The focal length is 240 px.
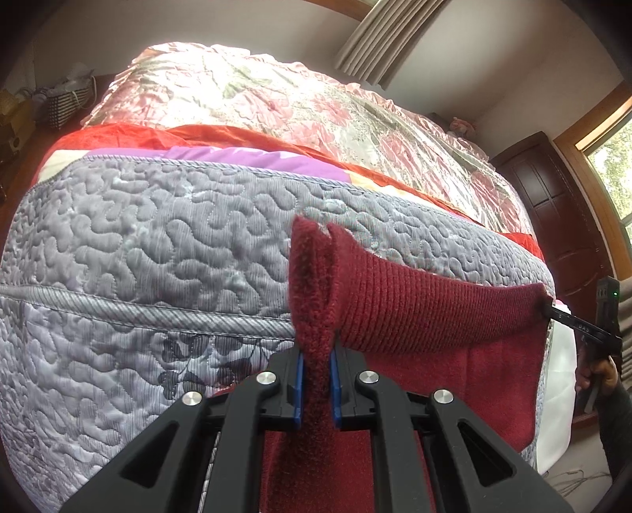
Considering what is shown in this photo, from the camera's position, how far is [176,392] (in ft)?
0.436

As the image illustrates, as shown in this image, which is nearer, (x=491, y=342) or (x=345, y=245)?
(x=345, y=245)

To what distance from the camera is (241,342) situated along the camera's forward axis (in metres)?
0.168

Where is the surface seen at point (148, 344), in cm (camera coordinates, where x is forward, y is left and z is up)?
(13.5, 11.8, -5.4)

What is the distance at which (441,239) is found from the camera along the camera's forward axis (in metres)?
0.269

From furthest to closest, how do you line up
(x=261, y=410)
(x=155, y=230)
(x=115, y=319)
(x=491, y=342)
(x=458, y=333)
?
(x=491, y=342), (x=458, y=333), (x=155, y=230), (x=115, y=319), (x=261, y=410)

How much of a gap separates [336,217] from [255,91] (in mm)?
651

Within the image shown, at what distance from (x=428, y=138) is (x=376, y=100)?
295 mm

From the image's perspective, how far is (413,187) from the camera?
71.7cm

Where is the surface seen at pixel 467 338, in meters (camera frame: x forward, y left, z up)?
(0.195, -0.146, -0.068)

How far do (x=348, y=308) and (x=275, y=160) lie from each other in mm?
188

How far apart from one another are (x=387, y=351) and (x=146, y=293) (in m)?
0.179

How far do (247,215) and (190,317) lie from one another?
0.308ft

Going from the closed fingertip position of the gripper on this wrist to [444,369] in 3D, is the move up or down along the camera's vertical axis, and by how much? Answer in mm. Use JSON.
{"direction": "down", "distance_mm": 55}

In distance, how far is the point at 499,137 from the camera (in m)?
1.192

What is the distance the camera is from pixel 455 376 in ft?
0.596

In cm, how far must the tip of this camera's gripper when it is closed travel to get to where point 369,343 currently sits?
4.8

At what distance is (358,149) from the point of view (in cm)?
67.0

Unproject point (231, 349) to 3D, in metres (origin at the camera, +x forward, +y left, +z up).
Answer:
(0.162, 0.061, -0.059)

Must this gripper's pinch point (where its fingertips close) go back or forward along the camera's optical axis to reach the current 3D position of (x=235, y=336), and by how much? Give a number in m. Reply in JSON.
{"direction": "forward", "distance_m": 0.037}

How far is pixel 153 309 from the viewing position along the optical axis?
14.3cm

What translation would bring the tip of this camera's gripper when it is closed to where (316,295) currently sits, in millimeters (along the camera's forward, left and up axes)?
(5, 0, 20)

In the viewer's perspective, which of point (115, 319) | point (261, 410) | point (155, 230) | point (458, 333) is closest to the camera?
point (261, 410)

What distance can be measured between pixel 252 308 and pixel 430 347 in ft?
0.485

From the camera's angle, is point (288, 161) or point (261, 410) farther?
point (288, 161)

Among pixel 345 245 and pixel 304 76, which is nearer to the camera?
pixel 345 245

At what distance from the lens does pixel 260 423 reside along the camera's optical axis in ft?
0.210
